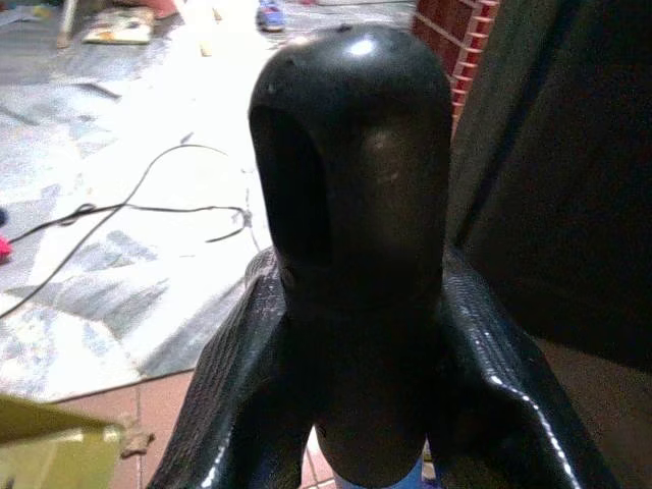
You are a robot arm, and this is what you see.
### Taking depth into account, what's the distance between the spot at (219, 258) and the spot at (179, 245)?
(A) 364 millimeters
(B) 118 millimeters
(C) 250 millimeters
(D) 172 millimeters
(B) 118 millimeters

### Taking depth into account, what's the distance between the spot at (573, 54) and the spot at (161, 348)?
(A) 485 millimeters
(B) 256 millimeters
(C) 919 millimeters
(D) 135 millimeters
(C) 919 millimeters

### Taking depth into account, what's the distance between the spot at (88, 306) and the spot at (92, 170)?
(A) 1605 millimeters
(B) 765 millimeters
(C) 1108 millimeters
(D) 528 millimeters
(D) 528 millimeters

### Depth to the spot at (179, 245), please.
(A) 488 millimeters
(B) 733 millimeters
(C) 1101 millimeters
(C) 1101 millimeters

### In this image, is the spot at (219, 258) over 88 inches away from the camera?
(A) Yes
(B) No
(B) No

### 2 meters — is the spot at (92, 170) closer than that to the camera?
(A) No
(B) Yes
(B) Yes

